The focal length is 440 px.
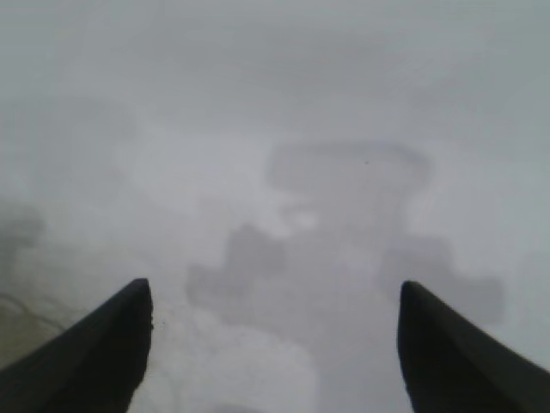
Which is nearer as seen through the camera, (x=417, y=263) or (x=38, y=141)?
(x=417, y=263)

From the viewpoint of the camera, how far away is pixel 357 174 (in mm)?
255

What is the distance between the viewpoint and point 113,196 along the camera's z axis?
0.918ft

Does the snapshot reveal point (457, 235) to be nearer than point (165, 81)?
Yes

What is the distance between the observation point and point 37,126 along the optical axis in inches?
11.51

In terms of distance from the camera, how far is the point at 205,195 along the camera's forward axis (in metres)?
0.27

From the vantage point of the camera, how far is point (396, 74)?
256mm

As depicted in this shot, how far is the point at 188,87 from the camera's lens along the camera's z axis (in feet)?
0.91

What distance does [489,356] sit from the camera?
0.08 meters

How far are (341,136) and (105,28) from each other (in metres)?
0.17

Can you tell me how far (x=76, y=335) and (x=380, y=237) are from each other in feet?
0.62

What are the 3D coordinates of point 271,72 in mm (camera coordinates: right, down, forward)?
(-4, -76, 268)

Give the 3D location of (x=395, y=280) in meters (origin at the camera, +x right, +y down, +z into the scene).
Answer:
(0.066, 0.046, 0.247)

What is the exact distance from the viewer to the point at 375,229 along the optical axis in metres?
0.25

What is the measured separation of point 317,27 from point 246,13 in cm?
4.6

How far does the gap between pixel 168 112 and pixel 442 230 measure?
17.8 centimetres

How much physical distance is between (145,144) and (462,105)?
0.19 meters

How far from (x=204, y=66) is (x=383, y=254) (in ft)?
0.52

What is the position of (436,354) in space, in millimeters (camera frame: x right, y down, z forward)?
(35, 35, 98)

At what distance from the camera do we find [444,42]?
25.3 cm
